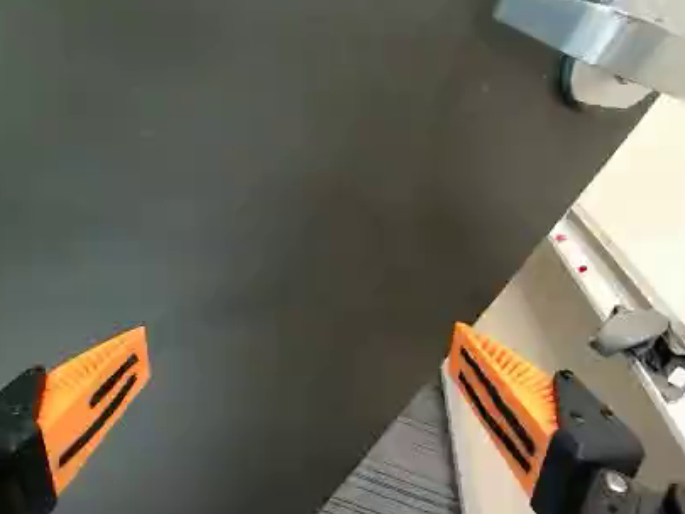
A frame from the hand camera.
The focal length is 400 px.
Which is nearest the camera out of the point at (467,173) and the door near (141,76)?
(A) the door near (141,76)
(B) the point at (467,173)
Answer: (A)
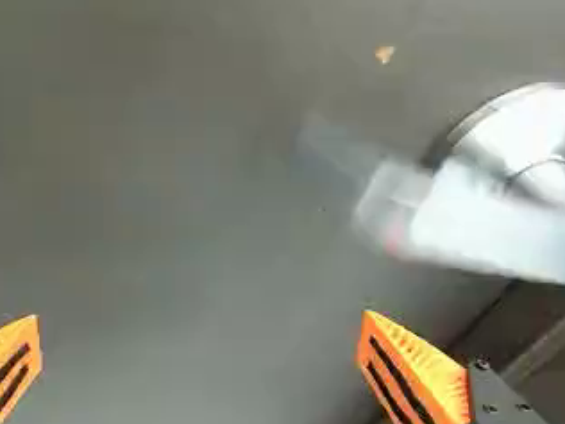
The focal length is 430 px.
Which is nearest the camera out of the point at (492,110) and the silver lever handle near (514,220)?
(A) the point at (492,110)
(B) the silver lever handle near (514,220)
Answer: (B)
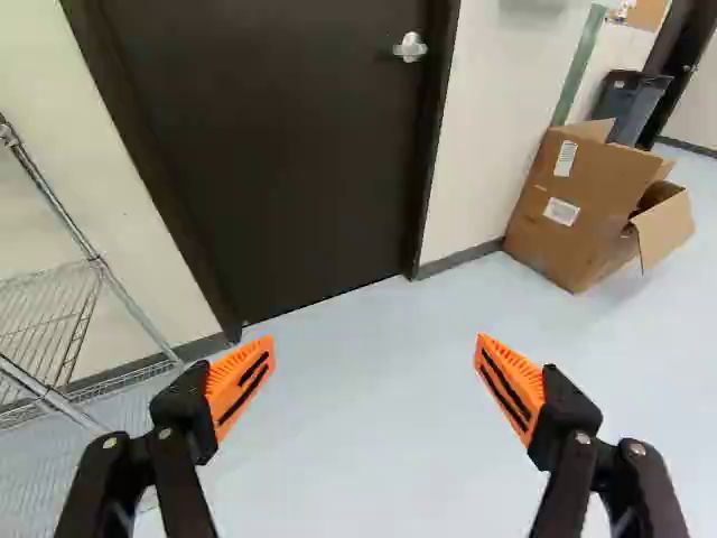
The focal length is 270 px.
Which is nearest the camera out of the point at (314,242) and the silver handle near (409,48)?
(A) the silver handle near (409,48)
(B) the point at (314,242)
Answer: (A)
